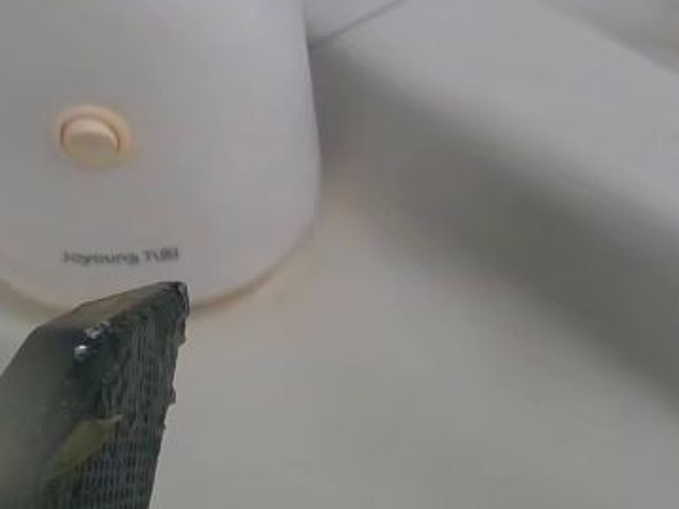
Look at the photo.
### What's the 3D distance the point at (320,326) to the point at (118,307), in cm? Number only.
17.8

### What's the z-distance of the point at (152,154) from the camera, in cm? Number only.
22.0

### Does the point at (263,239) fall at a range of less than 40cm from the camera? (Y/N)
Y.

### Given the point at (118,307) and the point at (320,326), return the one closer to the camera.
point at (118,307)

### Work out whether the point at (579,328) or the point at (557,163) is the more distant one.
point at (557,163)

